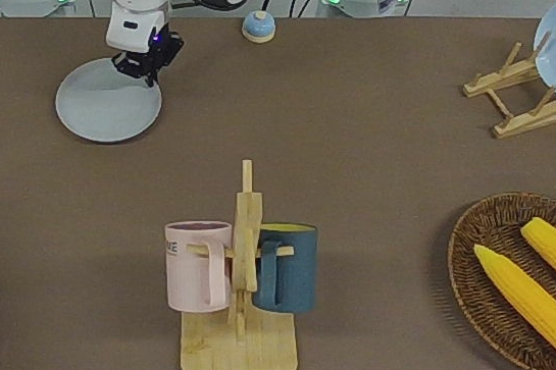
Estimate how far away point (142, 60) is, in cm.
104.8
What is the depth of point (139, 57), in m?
1.050
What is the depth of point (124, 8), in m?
0.929
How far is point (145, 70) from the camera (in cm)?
108.8
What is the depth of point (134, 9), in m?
0.926
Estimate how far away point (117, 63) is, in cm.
104.6
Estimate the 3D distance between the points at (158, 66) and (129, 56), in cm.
7.4
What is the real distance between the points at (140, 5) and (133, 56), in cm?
14.2
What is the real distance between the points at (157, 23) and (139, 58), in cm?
12.2
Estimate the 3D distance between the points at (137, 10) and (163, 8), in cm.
4.2
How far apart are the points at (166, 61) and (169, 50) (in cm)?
2.3
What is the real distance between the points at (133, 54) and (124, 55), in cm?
1.6
